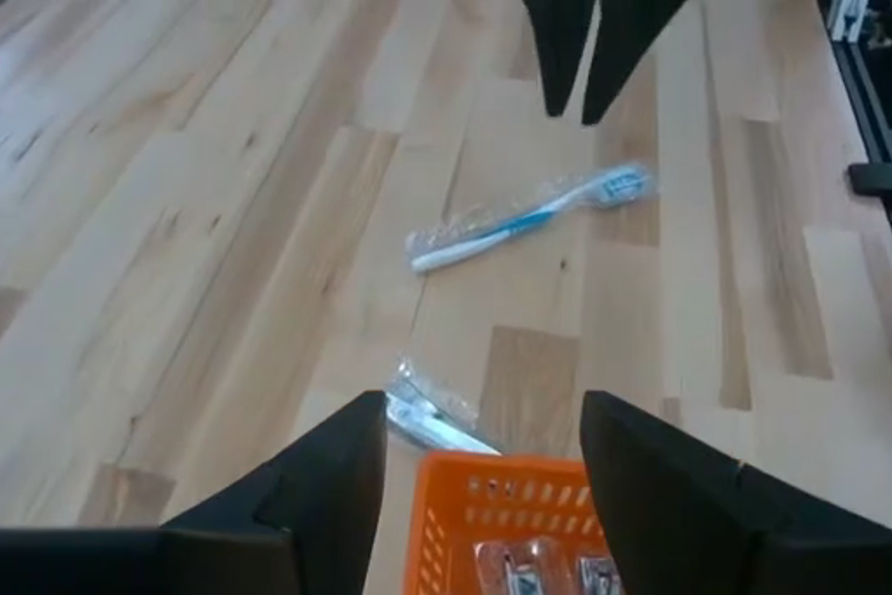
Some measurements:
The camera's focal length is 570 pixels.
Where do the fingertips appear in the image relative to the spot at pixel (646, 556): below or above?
above

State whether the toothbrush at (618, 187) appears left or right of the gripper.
right

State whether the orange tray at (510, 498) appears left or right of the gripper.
right

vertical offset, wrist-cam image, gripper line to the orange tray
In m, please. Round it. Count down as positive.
0.09

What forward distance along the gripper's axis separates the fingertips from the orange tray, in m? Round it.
0.09

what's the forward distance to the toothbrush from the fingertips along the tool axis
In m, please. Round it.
0.28

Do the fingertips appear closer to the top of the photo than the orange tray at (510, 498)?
yes

